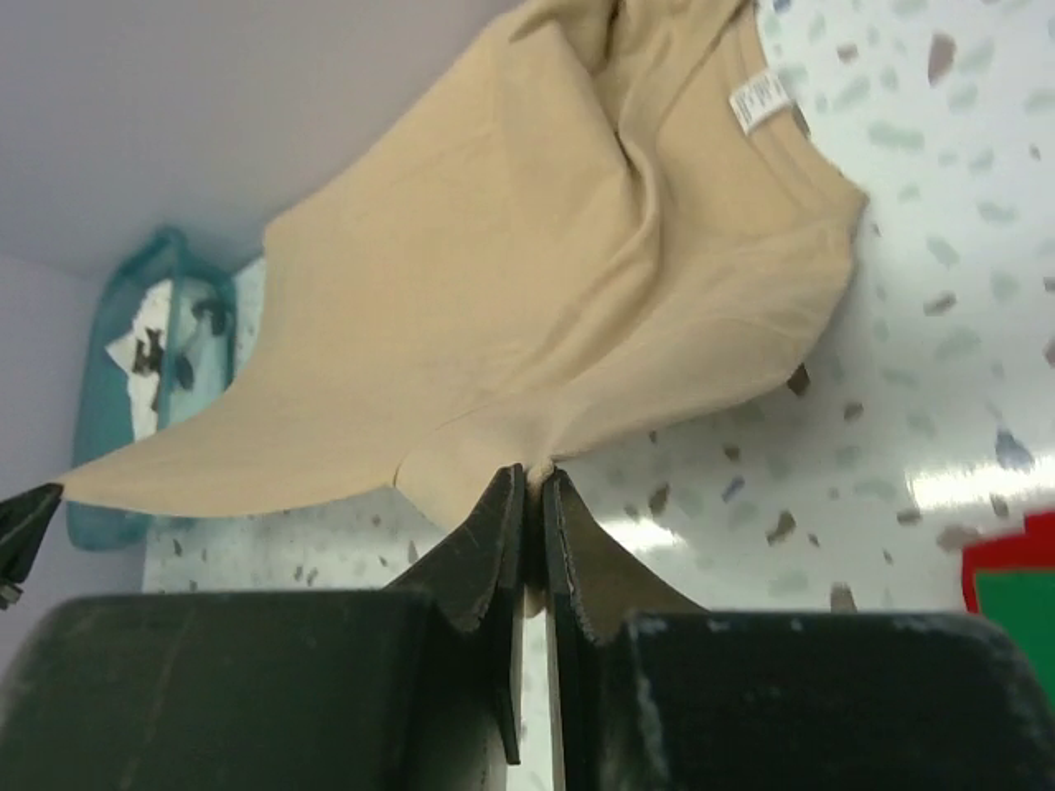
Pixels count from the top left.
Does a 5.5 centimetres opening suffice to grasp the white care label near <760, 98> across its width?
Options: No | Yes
Yes
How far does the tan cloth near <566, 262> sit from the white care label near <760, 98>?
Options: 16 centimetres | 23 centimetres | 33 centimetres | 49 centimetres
16 centimetres
